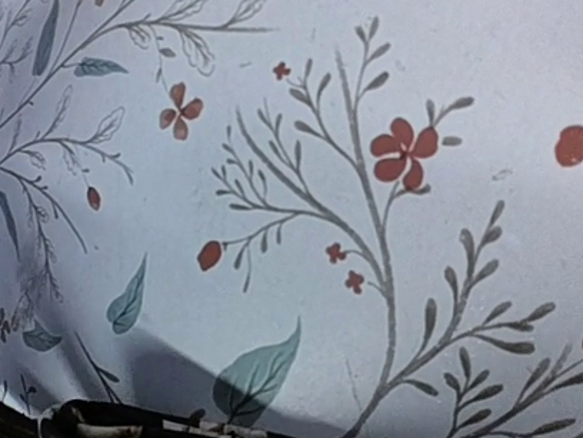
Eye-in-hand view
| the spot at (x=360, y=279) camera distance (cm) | 9 |
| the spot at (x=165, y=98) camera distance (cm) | 12 |
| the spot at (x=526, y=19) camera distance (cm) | 7 |
